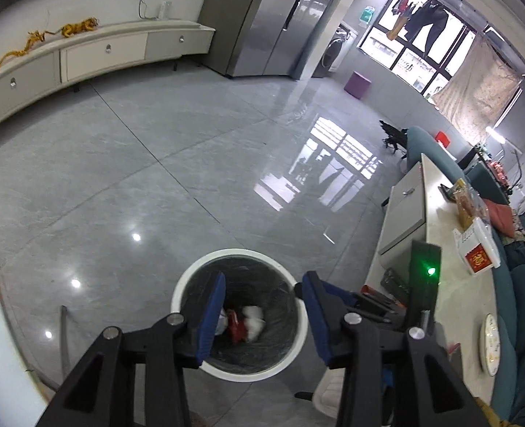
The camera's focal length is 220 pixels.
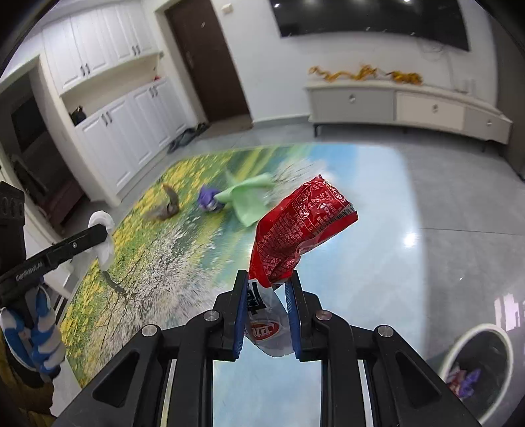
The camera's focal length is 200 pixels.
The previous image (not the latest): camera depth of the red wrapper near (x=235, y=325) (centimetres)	48.2
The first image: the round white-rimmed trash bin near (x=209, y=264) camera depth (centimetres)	40.0
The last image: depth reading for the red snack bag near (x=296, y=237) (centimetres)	9.7
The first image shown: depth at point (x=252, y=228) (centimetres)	79.7
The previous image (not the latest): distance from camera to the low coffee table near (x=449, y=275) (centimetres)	42.0
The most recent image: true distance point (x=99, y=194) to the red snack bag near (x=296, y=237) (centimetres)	238.4
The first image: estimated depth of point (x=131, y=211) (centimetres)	65.8
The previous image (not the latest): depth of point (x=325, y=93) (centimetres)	222.1
